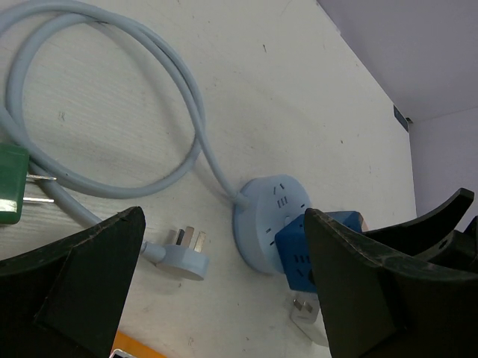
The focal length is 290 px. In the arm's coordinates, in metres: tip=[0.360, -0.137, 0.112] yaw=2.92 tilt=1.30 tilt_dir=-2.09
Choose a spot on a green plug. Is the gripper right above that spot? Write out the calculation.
Green plug: pixel (12, 185)
Where the gripper would land: (133, 230)
Error right in the picture ≈ -0.080 m
Error up in the picture ≈ 0.014 m
Picture right, in the arm's axes = (cos(yaw), sin(yaw)) = (cos(2.92), sin(2.92)) = (-0.976, 0.220)
Picture up, in the arm's axes = (-sin(yaw), cos(yaw)) = (-0.220, -0.976)
Move = error right · picture right + error up · picture up = -0.080 · (-0.976, 0.220) + 0.014 · (-0.220, -0.976) = (0.075, -0.031) m
Goal = tip + move = (0.360, -0.137) + (0.075, -0.031) = (0.435, -0.168) m
Length of the move = √(0.075² + (-0.031)²) = 0.081 m
Lined up (within 0.02 m)? 0.081 ≥ 0.02, so no
